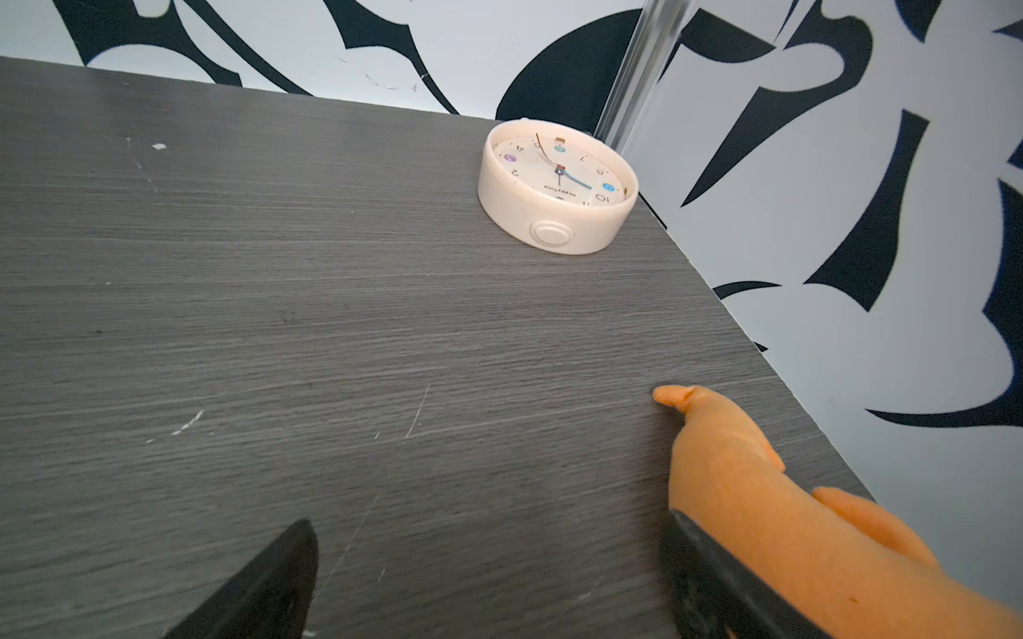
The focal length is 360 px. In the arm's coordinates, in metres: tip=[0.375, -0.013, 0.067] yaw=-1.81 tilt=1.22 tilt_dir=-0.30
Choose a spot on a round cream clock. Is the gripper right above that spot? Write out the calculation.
Round cream clock: at (559, 189)
Spot straight below the gripper: (477, 572)
Error right in the picture ≈ 0.046 m
Error up in the picture ≈ 0.227 m
Picture right, in the arm's axes = (cos(yaw), sin(yaw)) = (cos(-1.81), sin(-1.81)) = (-0.237, -0.972)
Picture up, in the arm's axes = (-sin(yaw), cos(yaw)) = (0.972, -0.237)
Move = error right × picture right + error up × picture up = 0.046 × (-0.237, -0.972) + 0.227 × (0.972, -0.237) = (0.210, -0.099) m
New position = tip + move = (0.375, -0.013) + (0.210, -0.099) = (0.585, -0.112) m
Length of the move = √(0.210² + (-0.099)²) = 0.232 m
Lined up (within 0.02 m)? 0.232 ≥ 0.02, so no
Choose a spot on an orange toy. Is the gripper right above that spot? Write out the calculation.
Orange toy: at (826, 547)
Spot straight below the gripper: (477, 572)
Error right in the picture ≈ 0.104 m
Error up in the picture ≈ 0.002 m
Picture right, in the arm's axes = (cos(yaw), sin(yaw)) = (cos(-1.81), sin(-1.81)) = (-0.237, -0.972)
Picture up, in the arm's axes = (-sin(yaw), cos(yaw)) = (0.972, -0.237)
Move = error right × picture right + error up × picture up = 0.104 × (-0.237, -0.972) + 0.002 × (0.972, -0.237) = (-0.023, -0.102) m
New position = tip + move = (0.375, -0.013) + (-0.023, -0.102) = (0.352, -0.115) m
Length of the move = √((-0.023)² + (-0.102)²) = 0.105 m
Lined up (within 0.02 m)? 0.105 ≥ 0.02, so no
